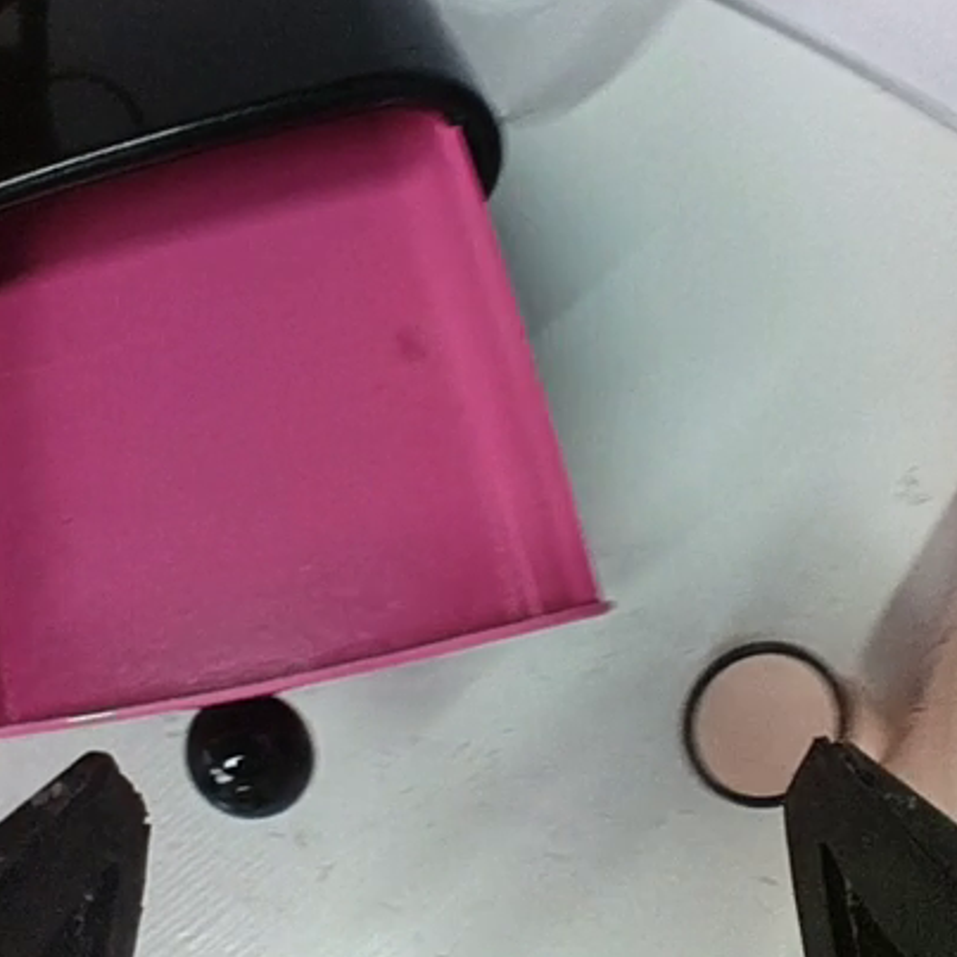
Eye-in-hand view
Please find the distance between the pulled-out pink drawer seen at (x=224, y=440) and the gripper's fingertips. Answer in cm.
Looks like 13.9 centimetres.
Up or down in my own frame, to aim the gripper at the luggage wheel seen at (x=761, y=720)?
Shift down.
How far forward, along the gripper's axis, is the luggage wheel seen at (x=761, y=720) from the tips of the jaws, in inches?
Around 3.9 inches to go.
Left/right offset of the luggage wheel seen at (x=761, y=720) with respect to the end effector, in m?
My estimate is 0.091 metres right.
